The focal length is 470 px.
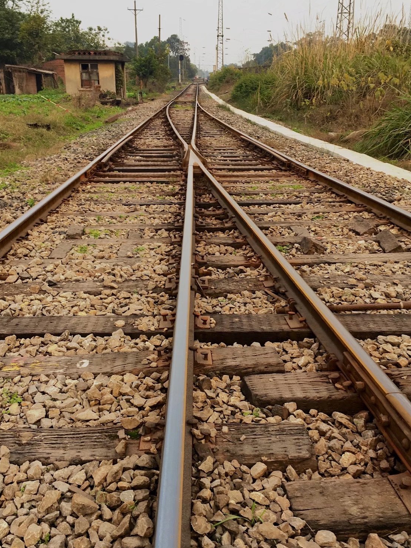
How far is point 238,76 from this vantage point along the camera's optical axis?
3180 centimetres

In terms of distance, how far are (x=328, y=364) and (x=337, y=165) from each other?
6.08 meters

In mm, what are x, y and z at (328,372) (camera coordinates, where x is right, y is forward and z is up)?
(556, 2139, -444)

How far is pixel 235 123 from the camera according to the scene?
14.3 m

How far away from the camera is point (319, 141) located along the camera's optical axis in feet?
34.1

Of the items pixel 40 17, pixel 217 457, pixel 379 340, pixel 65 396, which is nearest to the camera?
pixel 217 457

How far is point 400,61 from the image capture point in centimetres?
957

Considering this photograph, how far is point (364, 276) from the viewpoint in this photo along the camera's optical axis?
10.8 ft

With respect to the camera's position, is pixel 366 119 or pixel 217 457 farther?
pixel 366 119

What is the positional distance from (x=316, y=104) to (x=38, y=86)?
30568mm

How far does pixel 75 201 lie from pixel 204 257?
8.22ft

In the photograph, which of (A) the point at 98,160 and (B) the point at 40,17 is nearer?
(A) the point at 98,160

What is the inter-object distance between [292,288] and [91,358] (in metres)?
1.27

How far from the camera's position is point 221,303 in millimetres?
2857

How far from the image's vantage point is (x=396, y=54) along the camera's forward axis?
10190mm

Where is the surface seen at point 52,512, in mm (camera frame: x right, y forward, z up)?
(-476, 1470, -740)

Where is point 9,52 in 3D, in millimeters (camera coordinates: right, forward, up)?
(-20456, 48675, 23127)

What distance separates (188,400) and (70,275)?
69.8 inches

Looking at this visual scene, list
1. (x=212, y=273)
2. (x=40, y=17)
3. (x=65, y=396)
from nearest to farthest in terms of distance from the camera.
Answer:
(x=65, y=396), (x=212, y=273), (x=40, y=17)

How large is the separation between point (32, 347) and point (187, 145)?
20.8ft

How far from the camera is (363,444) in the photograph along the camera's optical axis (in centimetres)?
174

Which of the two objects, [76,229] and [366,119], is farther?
[366,119]

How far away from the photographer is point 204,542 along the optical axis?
4.37ft
